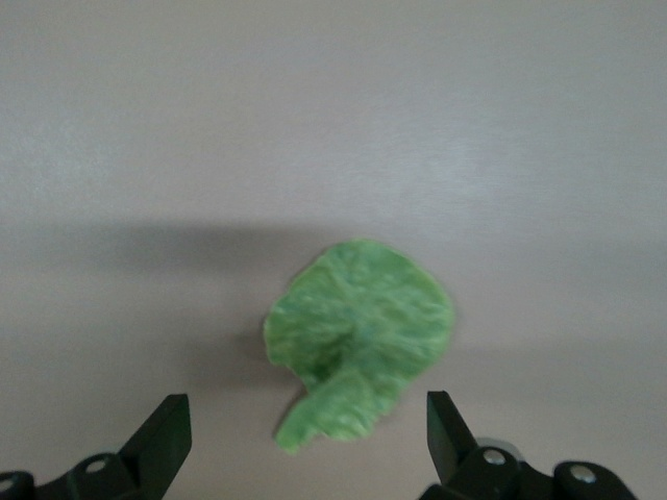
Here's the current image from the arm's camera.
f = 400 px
Prompt: Camera distance of the spot at pixel (132,66)?
Response: about 23.8 cm

Prompt: Which is nearer to the camera, would you say: the spot at pixel (452,455) or the spot at pixel (80,89)?
Response: the spot at pixel (452,455)

Prompt: Give the depth of the spot at pixel (478,93) relative to the camera.
Response: about 23.9 cm

